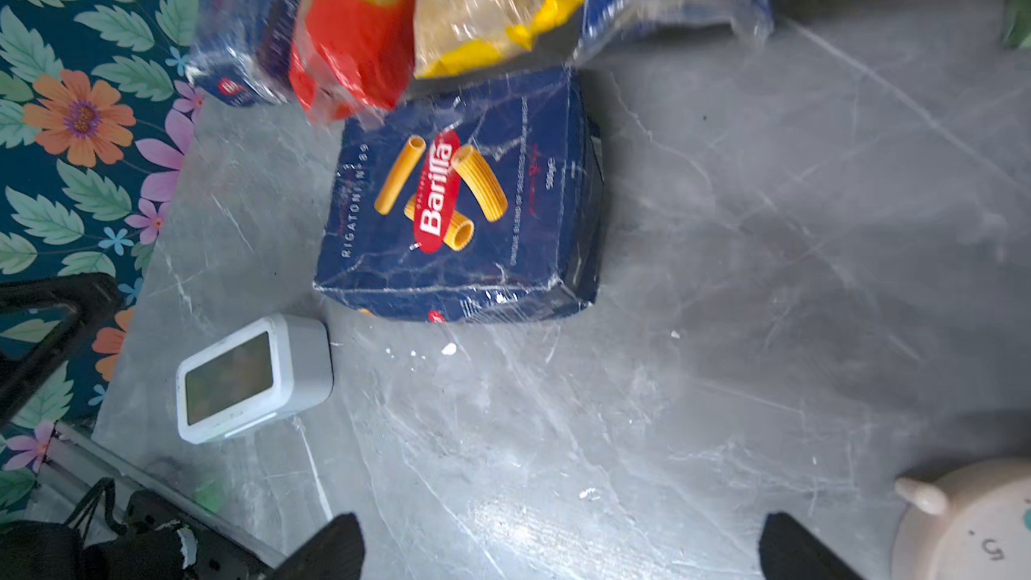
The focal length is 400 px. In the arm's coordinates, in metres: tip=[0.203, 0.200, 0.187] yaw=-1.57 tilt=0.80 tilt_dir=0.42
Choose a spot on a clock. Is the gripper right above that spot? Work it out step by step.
Clock: at (999, 569)
Spot straight below the gripper: (664, 455)
Offset right in the image ≈ 0.142 m
Offset up in the image ≈ -0.039 m
Image right, in the arm's axes = (cos(yaw), sin(yaw)) = (cos(-1.57), sin(-1.57)) = (0.001, -1.000)
Image up, in the arm's axes = (-sin(yaw), cos(yaw)) = (1.000, 0.001)
Move = offset right × image right + offset up × image up = 0.142 × (0.001, -1.000) + (-0.039) × (1.000, 0.001) = (-0.039, -0.142) m
Target = tip + move = (0.203, 0.200) + (-0.039, -0.142) = (0.164, 0.058) m
Length of the move = √((-0.039)² + (-0.142)²) = 0.147 m
Lined up (within 0.02 m)? 0.147 ≥ 0.02, so no
